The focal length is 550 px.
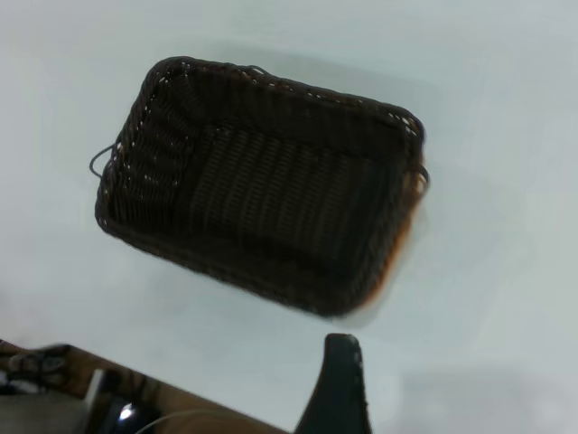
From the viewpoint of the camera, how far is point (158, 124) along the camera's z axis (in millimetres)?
616

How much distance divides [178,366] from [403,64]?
0.438m

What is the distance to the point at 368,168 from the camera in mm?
624

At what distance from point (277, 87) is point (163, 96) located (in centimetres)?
13.7

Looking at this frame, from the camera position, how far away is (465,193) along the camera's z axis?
607mm

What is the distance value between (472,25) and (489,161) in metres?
0.166

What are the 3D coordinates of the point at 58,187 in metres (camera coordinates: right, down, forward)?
(-0.289, -0.044, 0.708)

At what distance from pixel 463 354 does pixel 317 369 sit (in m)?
0.153

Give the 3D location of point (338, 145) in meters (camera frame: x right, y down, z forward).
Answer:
(0.061, -0.086, 0.615)

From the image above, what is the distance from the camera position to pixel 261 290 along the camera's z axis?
517mm

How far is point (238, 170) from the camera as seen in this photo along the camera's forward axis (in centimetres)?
65.6

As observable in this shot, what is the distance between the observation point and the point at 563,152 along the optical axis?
0.597 metres

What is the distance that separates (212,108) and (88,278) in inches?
10.07

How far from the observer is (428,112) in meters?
0.635

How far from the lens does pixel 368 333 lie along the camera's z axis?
595 millimetres

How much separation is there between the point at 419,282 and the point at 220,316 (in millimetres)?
226

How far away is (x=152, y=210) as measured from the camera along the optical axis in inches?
24.96

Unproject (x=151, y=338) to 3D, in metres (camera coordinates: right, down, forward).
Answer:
(-0.154, 0.136, 0.641)
